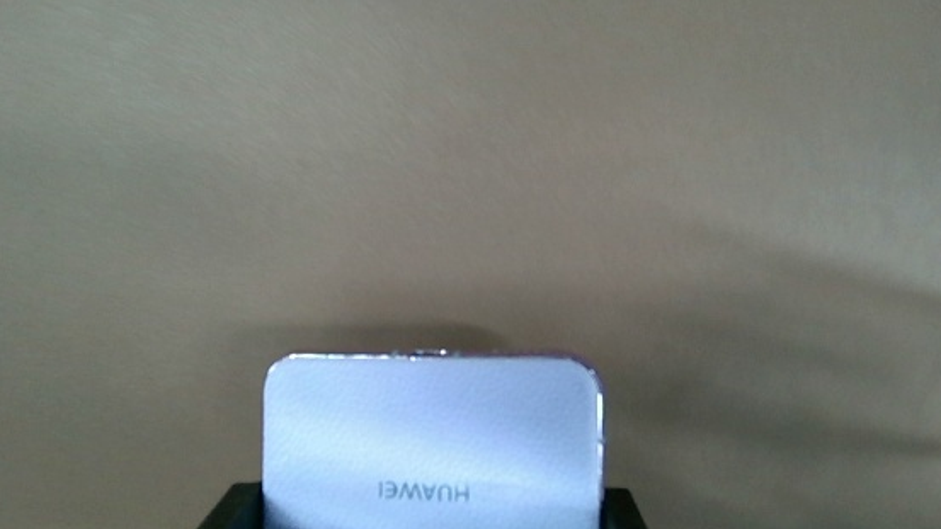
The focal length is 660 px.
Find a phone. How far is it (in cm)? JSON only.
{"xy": [433, 482], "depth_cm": 13.6}
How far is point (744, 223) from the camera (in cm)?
17.6
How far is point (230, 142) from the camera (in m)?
0.17
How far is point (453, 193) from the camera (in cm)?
17.4
